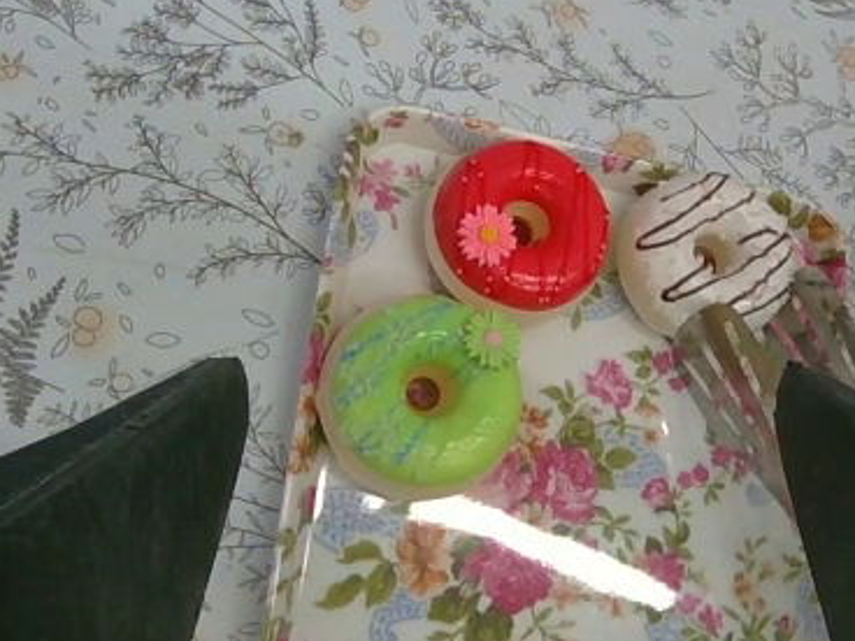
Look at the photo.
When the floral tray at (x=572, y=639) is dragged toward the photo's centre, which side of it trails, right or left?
Right.
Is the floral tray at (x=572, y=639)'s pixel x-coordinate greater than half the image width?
Yes.
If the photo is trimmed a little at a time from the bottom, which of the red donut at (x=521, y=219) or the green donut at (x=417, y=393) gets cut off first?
The green donut.
